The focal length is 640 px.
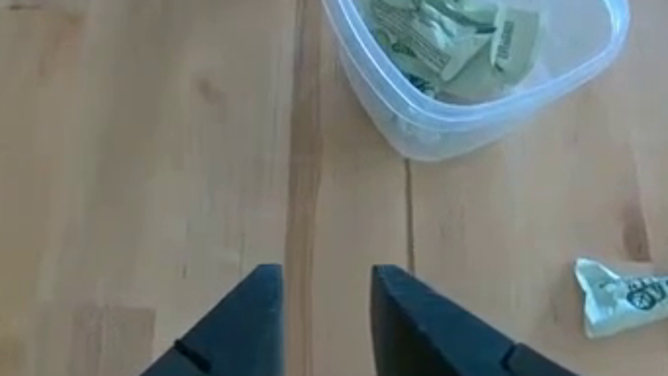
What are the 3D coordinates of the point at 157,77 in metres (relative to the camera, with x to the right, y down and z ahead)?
(-0.070, -0.044, 0.250)

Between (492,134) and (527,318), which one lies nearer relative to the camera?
(527,318)

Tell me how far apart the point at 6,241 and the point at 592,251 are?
21.1cm

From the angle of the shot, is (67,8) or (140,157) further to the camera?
(67,8)

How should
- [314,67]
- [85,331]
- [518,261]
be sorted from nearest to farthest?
[85,331]
[518,261]
[314,67]

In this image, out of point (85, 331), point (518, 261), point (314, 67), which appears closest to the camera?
point (85, 331)

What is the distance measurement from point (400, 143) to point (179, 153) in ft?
0.27

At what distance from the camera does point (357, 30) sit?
0.20m

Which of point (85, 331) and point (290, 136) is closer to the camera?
point (85, 331)

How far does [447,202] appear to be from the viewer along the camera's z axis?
23.9 centimetres

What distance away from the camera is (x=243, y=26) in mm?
261

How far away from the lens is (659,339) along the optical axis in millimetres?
227

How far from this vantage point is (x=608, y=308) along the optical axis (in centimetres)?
21.8

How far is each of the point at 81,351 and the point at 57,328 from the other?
12 mm

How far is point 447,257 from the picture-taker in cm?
23.2

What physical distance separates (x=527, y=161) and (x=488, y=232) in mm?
33

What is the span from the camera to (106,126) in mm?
240

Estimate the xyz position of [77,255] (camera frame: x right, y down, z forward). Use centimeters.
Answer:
(-9.2, 2.4, 22.1)

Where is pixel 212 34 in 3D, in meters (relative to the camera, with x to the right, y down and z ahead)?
(-0.050, -0.063, 0.259)

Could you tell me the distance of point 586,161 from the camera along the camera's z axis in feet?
0.82

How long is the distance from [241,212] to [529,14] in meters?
0.13

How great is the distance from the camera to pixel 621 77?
0.869 ft

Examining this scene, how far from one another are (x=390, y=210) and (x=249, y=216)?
52 millimetres
